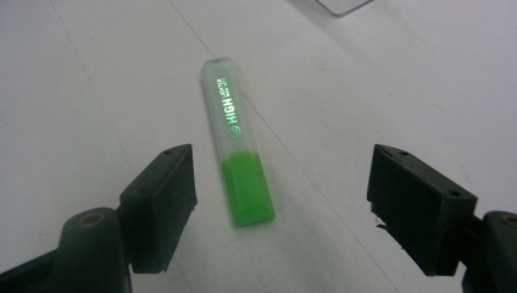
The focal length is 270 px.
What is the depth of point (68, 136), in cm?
18.3
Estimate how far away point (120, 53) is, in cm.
21.5
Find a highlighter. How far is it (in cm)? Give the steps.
Location: (235, 138)
Edge pixels: (216, 146), (252, 137)
Apparent size = √((252 - 216)² + (146 - 137)²) = 37 px
Physical size ≈ 2.4 cm
Distance from the camera = focal length · physical size / apparent size = 270 · 2.4 / 37 = 17.5 cm
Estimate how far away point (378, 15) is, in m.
0.23
